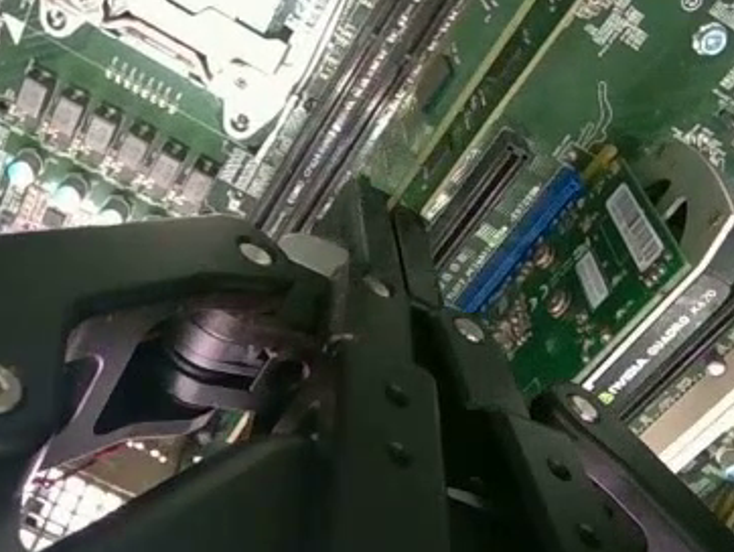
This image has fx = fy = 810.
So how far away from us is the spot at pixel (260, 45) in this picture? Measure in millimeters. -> About 207 mm
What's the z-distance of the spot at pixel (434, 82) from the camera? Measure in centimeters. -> About 20.8 cm
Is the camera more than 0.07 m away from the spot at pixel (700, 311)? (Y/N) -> Y
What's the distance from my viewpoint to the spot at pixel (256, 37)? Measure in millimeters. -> About 205 mm
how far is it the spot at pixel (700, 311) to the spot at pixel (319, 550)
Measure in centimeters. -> About 12.2 cm
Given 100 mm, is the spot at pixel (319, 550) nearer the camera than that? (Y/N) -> Y
